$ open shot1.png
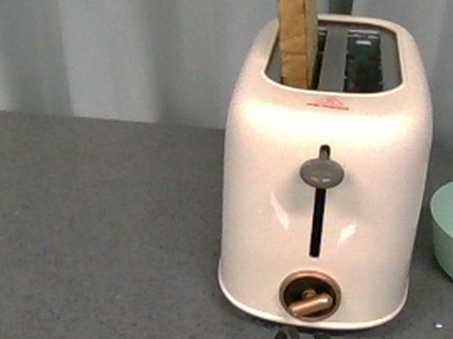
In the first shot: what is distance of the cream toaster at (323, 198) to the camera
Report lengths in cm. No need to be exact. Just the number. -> 37
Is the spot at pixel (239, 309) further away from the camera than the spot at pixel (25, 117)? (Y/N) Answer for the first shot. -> N
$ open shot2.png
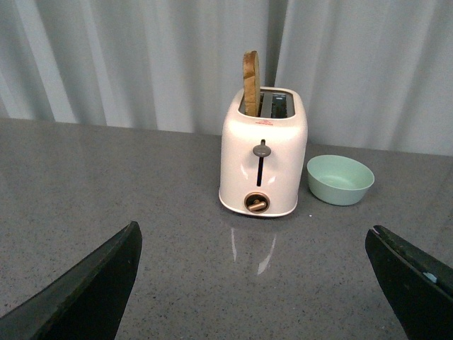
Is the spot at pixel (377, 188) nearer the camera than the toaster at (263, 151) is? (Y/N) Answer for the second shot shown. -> N
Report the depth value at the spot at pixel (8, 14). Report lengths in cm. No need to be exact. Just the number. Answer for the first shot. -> 73
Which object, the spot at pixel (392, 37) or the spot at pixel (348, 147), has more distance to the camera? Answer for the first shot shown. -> spot at pixel (392, 37)
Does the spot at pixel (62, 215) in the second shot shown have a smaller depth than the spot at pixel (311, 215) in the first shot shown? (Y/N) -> N
